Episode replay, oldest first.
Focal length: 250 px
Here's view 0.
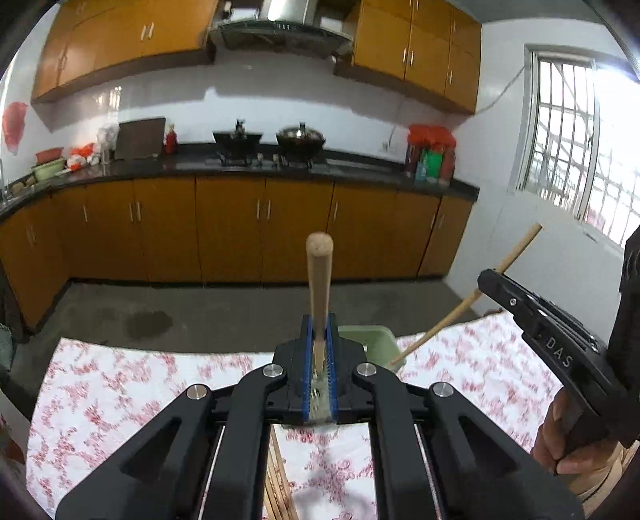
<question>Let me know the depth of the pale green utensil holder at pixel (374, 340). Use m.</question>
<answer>Roughly 0.29 m from the viewpoint.</answer>
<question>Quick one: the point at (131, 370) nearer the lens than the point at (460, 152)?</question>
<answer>Yep.</answer>
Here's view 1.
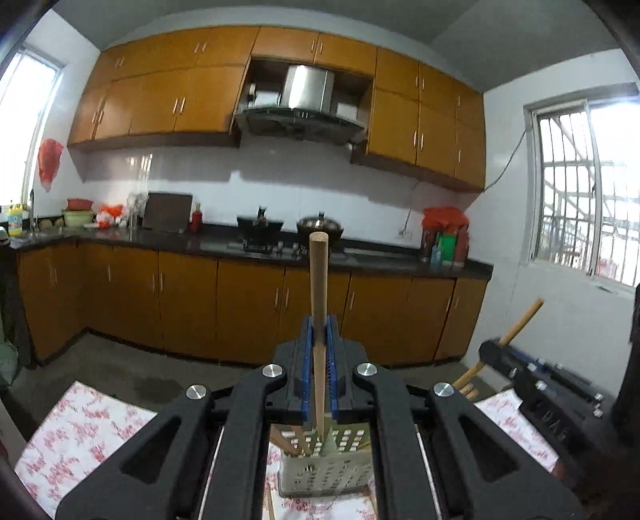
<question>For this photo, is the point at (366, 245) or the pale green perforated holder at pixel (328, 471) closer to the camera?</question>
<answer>The pale green perforated holder at pixel (328, 471) is nearer the lens.</answer>
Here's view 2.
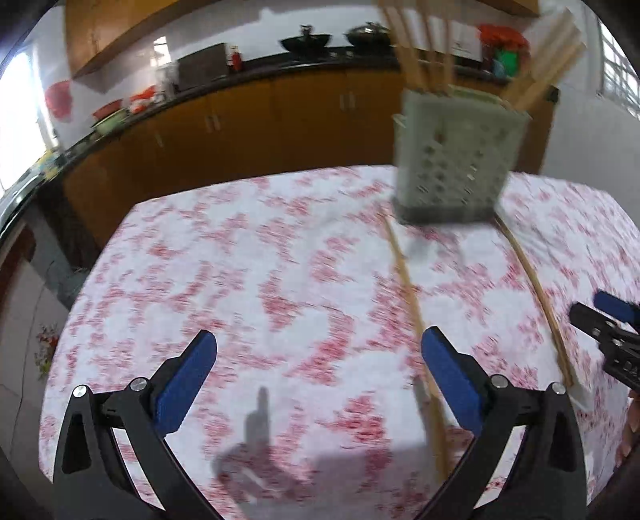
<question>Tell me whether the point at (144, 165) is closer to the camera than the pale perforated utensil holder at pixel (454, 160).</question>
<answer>Nope.</answer>
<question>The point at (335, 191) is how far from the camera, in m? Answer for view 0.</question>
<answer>The depth is 1.37 m.</answer>
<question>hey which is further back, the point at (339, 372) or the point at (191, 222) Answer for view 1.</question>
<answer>The point at (191, 222) is deeper.</answer>
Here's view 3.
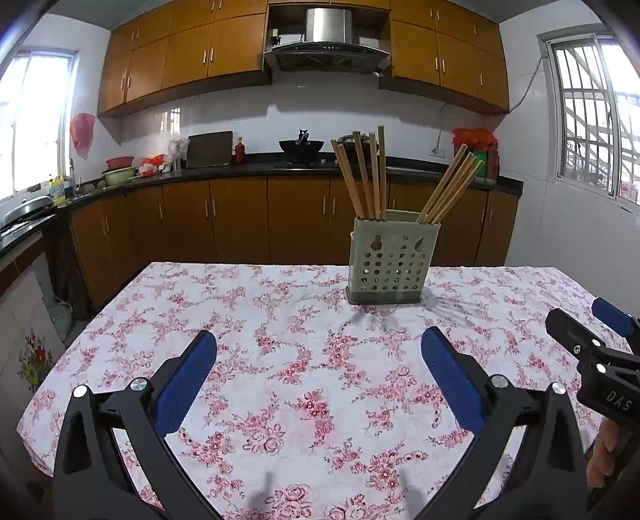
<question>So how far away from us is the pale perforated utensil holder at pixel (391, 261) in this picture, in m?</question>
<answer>Approximately 0.37 m.</answer>
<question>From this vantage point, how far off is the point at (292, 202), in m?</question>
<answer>It's roughly 1.49 m from the lens.</answer>
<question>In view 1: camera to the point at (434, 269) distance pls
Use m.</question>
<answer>1.65 m from the camera.</answer>
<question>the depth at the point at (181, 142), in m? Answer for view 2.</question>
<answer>Around 1.24 m.</answer>
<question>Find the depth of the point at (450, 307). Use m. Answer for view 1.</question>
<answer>The depth is 1.60 m.</answer>
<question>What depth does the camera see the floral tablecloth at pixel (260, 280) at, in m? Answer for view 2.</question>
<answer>It's roughly 0.23 m from the lens.</answer>
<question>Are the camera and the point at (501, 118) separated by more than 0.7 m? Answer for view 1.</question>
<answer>Yep.</answer>
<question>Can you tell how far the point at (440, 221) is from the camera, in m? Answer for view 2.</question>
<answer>Its depth is about 0.25 m.</answer>
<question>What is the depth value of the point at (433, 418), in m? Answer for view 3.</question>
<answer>It's roughly 0.20 m from the lens.</answer>
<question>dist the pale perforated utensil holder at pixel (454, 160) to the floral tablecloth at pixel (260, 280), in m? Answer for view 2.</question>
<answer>It's about 0.22 m.</answer>
